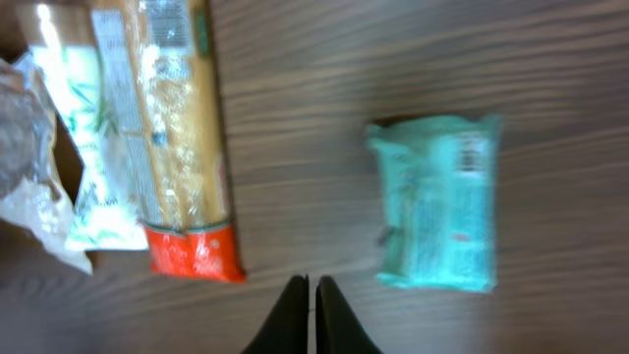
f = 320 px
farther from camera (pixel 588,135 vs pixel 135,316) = pixel 135,316
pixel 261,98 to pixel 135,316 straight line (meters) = 0.302
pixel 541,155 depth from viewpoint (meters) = 0.217
